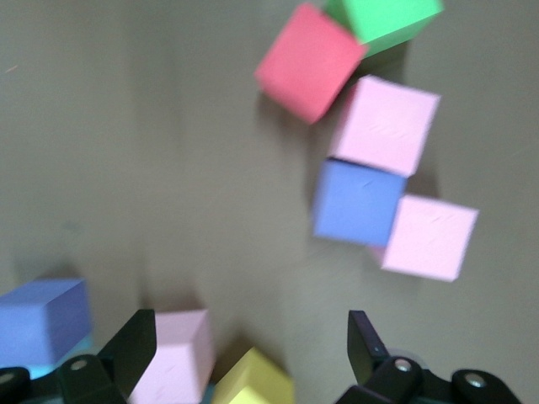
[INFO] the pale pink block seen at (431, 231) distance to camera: 26 cm.
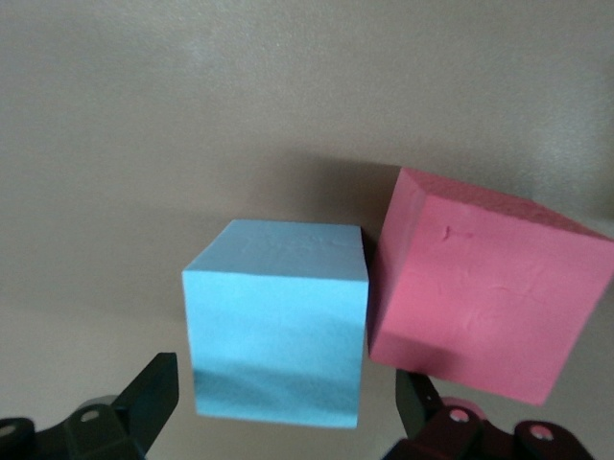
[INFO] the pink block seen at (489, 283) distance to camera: 11 cm.
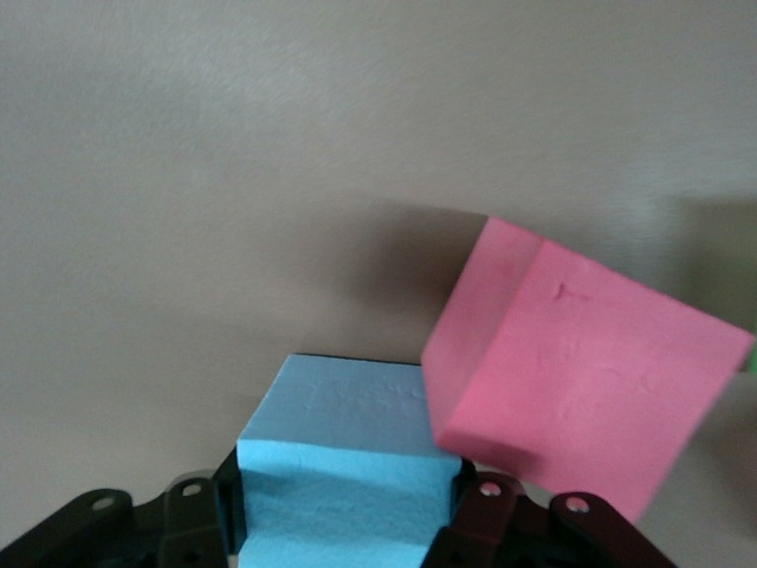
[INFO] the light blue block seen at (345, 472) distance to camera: 12 cm.
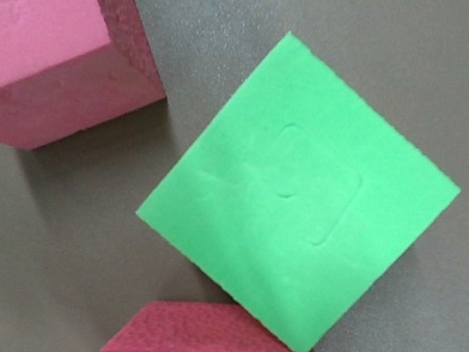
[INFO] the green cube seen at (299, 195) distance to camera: 12 cm.
